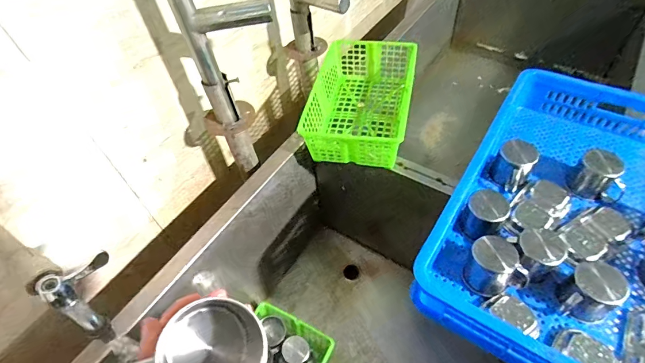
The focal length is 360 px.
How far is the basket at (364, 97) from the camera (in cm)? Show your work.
Edges: (356, 40), (357, 165)
Actual size ≈ 29.3 cm
Size in pixels = √((357 − 356)² + (165 − 40)²) = 125 px
Distance = focal length × actual size ÷ size in pixels = 360 × 29.3 ÷ 125 = 84.4 cm
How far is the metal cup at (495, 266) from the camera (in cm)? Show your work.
Edges: (462, 274), (528, 273)
Actual size ≈ 10.6 cm
Size in pixels = √((528 − 462)² + (274 − 273)²) = 66 px
Distance = focal length × actual size ÷ size in pixels = 360 × 10.6 ÷ 66 = 57.8 cm
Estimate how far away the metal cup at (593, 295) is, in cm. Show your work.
Edges: (557, 292), (630, 292)
Actual size ≈ 10.9 cm
Size in pixels = 630 − 557 = 73 px
Distance = focal length × actual size ÷ size in pixels = 360 × 10.9 ÷ 73 = 53.8 cm
